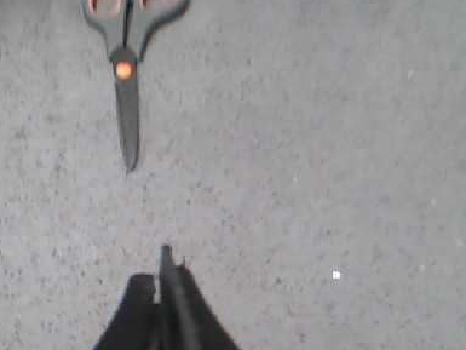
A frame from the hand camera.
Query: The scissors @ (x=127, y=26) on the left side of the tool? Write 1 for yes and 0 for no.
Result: 1
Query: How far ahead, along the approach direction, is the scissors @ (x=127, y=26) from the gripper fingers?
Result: Approximately 34 centimeters.
